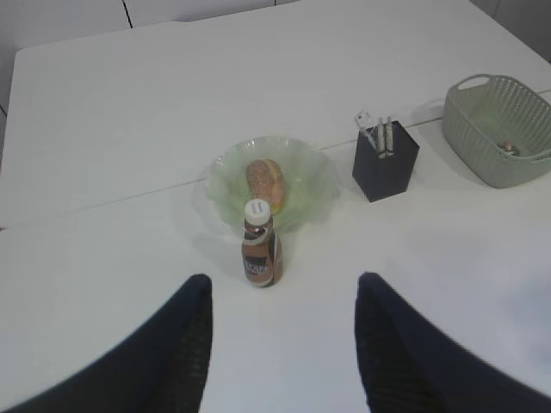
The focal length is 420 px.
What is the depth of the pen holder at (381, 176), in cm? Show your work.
Actual span ≈ 12.1 cm
Opposite edges: (353, 171), (418, 150)
Apparent span = √((418 − 353)² + (171 − 150)²) = 68 px
Distance from the camera = focal length × actual span / apparent span = 420 × 12.1 / 68 = 74.7 cm
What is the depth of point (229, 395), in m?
0.536
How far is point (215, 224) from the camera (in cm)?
71.0
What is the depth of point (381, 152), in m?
0.664
